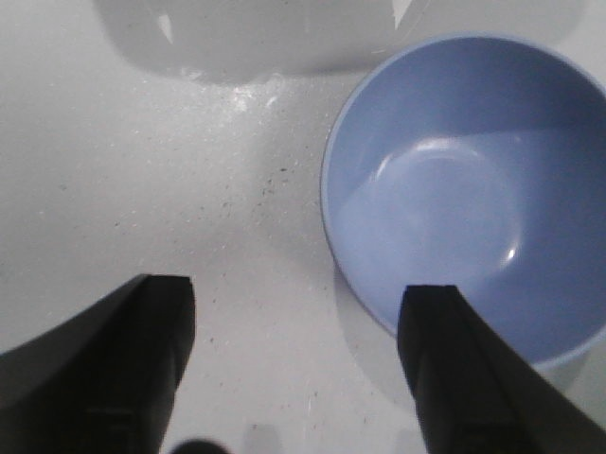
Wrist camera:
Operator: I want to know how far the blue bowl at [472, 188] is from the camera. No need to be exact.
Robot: The depth is 10 inches.
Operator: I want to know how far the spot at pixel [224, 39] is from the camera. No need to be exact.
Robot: The depth is 10 inches.
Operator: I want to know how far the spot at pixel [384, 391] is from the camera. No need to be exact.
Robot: The depth is 9 inches.
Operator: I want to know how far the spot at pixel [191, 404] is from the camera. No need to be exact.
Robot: The depth is 9 inches.
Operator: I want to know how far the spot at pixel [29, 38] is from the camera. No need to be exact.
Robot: The depth is 10 inches.
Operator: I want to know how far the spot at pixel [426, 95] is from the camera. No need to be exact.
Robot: The depth is 9 inches.
